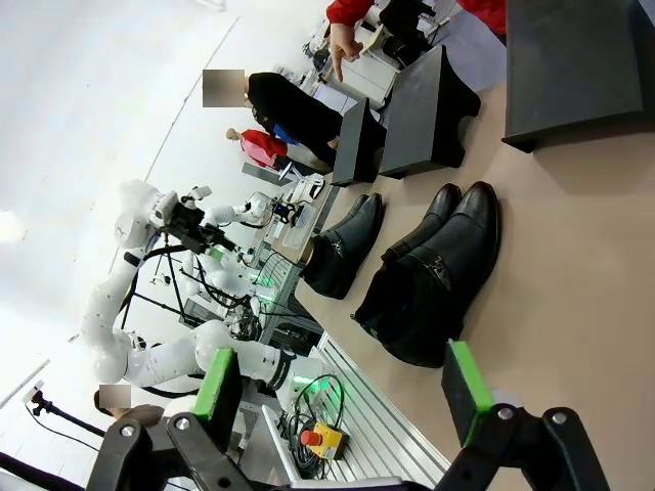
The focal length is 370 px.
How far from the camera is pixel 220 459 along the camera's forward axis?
8.1 cm

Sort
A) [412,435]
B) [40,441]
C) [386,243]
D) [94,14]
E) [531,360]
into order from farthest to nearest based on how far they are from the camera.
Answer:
[94,14] → [40,441] → [386,243] → [412,435] → [531,360]

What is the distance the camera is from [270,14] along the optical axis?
399.9cm

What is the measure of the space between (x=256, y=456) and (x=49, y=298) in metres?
4.444

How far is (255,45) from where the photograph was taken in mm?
4064

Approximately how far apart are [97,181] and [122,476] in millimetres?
4807

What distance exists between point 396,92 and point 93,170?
14.261ft

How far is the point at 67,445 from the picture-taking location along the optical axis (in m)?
2.191

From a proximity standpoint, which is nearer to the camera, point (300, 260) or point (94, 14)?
point (300, 260)

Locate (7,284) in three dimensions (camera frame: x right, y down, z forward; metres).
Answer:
(-4.334, 0.435, 3.638)

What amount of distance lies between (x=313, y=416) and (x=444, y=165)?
766mm

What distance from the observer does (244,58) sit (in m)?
4.079

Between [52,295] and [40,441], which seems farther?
[52,295]

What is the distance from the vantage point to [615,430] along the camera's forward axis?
21.3 centimetres

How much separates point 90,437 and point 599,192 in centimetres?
359.6

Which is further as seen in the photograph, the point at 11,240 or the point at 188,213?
the point at 11,240

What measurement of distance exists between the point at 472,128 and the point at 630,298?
472mm

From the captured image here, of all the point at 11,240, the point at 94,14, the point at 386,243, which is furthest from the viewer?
the point at 11,240

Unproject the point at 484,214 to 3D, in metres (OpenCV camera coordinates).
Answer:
(0.208, -0.051, 0.463)

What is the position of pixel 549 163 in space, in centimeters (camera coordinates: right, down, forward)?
(28.9, -11.7, 41.7)

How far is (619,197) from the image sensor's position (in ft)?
0.970

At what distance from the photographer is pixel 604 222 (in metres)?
0.308

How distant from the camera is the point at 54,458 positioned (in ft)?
6.492
